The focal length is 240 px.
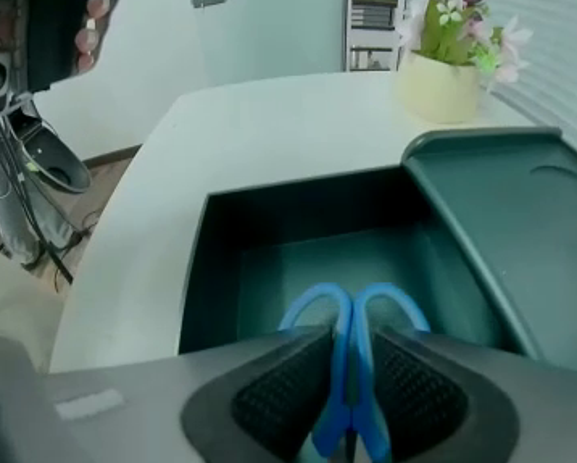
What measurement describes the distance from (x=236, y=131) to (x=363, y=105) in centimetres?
19.1

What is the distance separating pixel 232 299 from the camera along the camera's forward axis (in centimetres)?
16.0

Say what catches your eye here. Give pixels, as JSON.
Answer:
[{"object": "scissors", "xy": [348, 349]}]

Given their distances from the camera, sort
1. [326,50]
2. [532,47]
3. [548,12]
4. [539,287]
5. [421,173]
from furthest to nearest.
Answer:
[326,50] > [532,47] > [548,12] > [421,173] > [539,287]

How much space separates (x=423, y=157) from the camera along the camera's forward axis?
0.119 meters

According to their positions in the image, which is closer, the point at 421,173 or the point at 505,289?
the point at 505,289

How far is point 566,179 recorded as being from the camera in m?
0.089

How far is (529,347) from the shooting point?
0.059 meters

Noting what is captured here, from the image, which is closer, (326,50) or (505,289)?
(505,289)

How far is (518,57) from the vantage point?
161 millimetres

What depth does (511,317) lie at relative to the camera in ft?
0.220

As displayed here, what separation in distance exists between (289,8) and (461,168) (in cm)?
168.1

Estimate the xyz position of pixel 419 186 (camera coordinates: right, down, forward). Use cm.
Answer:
(6.9, -2.3, 11.4)

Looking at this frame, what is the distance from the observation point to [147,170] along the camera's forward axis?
0.294 m

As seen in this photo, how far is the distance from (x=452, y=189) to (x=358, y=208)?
0.210ft

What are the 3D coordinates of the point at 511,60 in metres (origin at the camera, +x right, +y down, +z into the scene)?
(0.255, -0.204, 0.167)

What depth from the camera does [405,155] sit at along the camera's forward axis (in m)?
0.120

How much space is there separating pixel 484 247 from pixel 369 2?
7.639 ft
